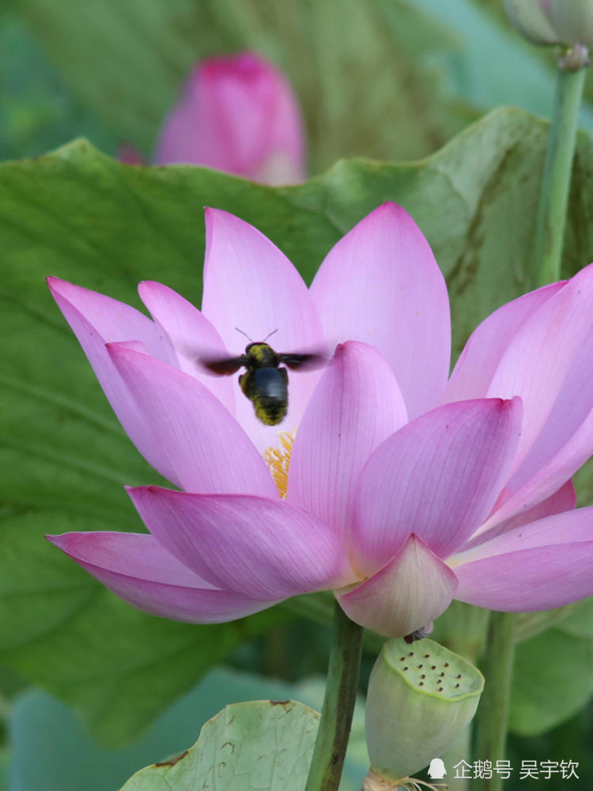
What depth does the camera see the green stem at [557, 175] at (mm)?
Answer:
677 mm
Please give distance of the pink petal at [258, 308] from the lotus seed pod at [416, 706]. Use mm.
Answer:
191 mm
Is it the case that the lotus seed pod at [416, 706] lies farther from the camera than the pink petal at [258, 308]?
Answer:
no
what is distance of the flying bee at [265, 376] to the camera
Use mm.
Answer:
606 mm
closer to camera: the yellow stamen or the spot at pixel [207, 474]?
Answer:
the spot at pixel [207, 474]
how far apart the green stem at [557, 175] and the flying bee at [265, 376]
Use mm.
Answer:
171 mm
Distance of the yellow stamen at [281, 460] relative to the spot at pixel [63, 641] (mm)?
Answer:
267 mm
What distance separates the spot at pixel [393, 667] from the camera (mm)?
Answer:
526 mm
